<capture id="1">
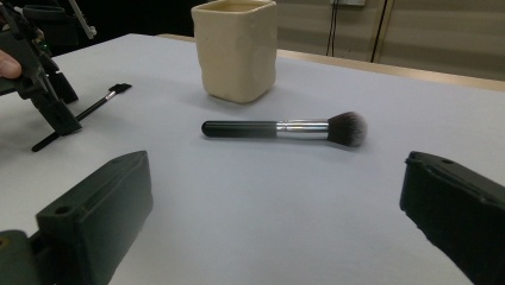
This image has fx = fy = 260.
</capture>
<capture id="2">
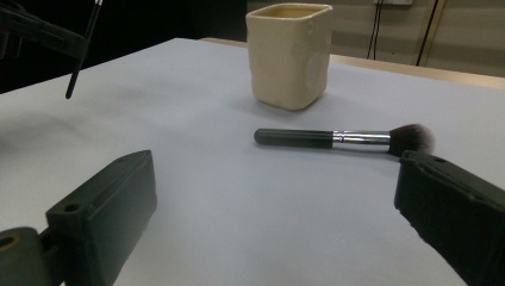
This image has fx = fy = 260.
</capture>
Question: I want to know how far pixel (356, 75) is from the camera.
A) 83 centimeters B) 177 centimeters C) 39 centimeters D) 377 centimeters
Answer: C) 39 centimeters

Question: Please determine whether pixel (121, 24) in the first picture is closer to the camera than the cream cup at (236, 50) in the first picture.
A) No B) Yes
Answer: A) No

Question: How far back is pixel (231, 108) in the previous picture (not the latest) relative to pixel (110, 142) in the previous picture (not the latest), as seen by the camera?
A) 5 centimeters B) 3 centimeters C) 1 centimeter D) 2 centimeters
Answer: A) 5 centimeters

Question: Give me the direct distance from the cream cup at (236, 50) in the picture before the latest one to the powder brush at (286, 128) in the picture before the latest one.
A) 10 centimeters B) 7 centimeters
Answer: A) 10 centimeters

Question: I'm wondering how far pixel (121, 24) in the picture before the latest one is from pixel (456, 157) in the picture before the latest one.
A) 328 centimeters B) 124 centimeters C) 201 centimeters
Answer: B) 124 centimeters

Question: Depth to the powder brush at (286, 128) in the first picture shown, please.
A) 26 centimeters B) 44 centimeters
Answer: A) 26 centimeters

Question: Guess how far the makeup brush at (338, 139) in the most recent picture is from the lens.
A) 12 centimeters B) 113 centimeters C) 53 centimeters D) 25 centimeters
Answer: D) 25 centimeters

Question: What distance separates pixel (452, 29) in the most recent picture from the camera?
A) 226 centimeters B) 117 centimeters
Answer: B) 117 centimeters

